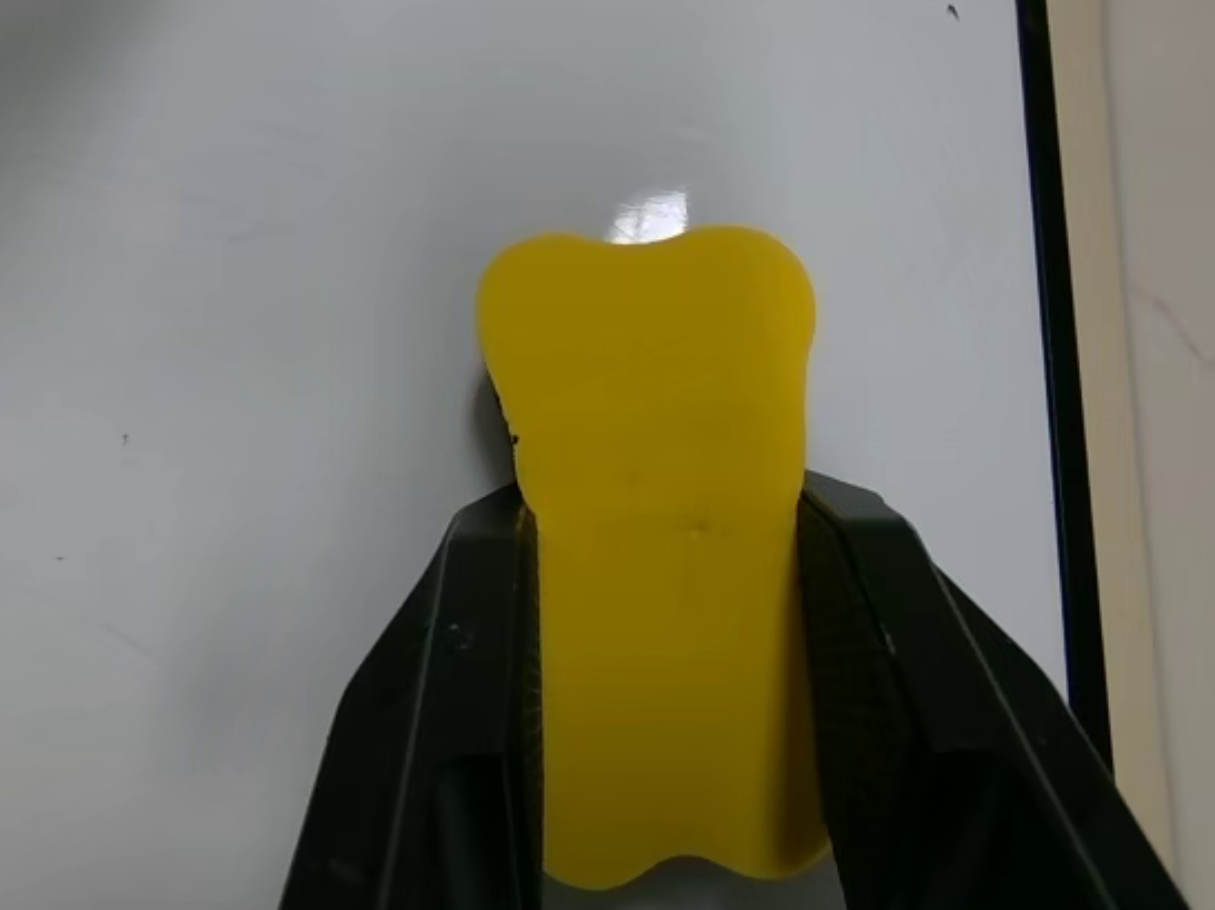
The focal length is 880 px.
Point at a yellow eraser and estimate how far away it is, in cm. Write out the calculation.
Location: (651, 544)
Edges: (643, 241), (676, 855)
Apparent size = sqrt((676 - 643)^2 + (855 - 241)^2) = 615 px
Physical size ≈ 6.2 cm
Distance = focal length * physical size / apparent size = 880 * 6.2 / 615 = 8.9 cm
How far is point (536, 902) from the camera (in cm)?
6.9
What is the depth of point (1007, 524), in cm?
11.1
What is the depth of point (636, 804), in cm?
8.4
